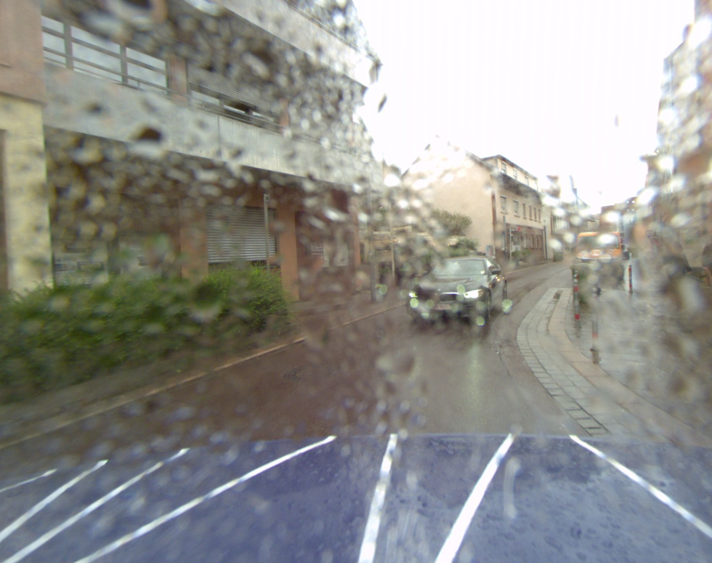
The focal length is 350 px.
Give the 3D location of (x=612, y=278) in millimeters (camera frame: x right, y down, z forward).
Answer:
(12755, -107, 16016)

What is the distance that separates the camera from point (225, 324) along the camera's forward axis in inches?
242

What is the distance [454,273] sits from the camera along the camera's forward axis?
9.98 meters

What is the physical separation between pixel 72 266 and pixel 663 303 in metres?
14.2

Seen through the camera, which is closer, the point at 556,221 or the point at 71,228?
the point at 71,228

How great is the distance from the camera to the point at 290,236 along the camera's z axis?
439 inches

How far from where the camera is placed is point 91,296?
15.8 ft

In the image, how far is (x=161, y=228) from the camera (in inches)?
337

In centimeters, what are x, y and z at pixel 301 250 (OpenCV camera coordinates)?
(-167, -101, 1149)

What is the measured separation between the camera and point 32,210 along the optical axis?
495cm

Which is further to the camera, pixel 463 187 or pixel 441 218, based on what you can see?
pixel 463 187

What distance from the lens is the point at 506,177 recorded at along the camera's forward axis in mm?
24588

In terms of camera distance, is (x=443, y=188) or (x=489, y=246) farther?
(x=443, y=188)

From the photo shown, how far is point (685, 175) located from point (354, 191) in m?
14.6

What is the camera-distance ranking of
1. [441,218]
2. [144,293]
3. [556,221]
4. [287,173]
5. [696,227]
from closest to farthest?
[144,293], [287,173], [696,227], [441,218], [556,221]

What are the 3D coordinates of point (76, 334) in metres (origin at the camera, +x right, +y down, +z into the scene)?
(-3.11, 0.58, 4.38)

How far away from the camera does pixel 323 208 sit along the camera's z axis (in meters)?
12.1

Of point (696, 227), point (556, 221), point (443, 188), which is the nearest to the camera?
point (696, 227)

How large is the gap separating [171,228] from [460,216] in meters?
22.5

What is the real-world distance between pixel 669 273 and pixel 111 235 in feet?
45.8

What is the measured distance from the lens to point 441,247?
72.3 feet

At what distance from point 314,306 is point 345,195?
3.99 m

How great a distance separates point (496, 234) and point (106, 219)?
932 inches
